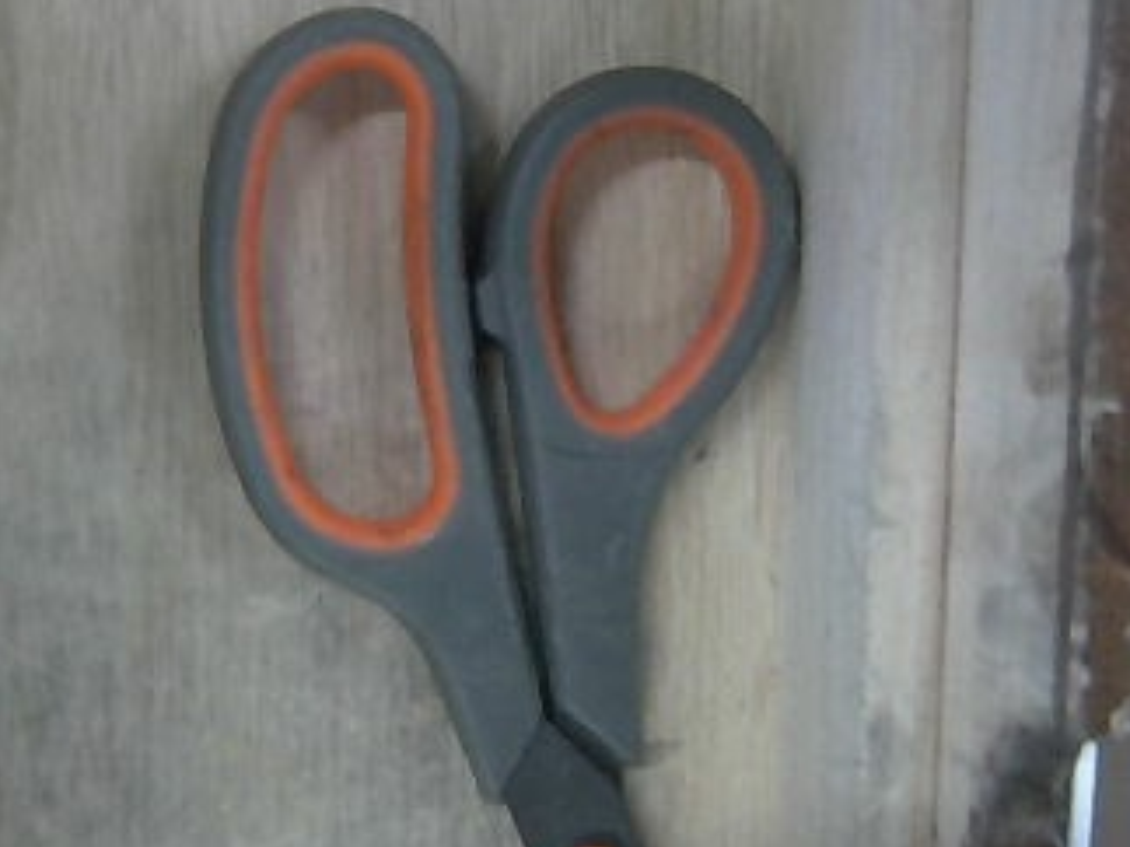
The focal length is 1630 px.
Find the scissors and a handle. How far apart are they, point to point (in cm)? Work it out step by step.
Scissors: at (530, 631), depth ≈ 21.5 cm
Handle: at (428, 561), depth ≈ 21.0 cm
Gap in the image plane ≈ 1.6 cm
Depth gap = 21.5 − 21.0 = 0.5 cm
Total distance = √(gap in the image plane² + depth gap²) = √(1.6² + 0.5²) = 1.7 cm
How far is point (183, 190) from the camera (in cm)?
21.0
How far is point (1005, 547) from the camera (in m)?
0.174
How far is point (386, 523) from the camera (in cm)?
21.0
